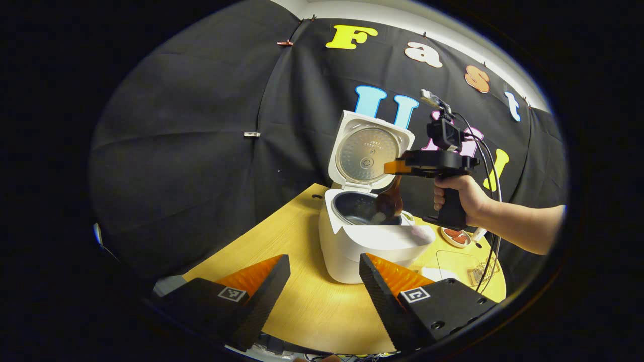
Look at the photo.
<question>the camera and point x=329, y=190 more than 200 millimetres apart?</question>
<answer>yep</answer>
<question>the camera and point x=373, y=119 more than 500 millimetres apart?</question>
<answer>nope</answer>
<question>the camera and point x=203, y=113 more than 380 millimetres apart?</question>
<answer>yep</answer>
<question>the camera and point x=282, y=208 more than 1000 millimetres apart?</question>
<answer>nope</answer>
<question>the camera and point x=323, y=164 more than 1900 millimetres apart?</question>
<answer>nope</answer>
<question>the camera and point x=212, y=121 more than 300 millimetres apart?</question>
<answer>yep</answer>
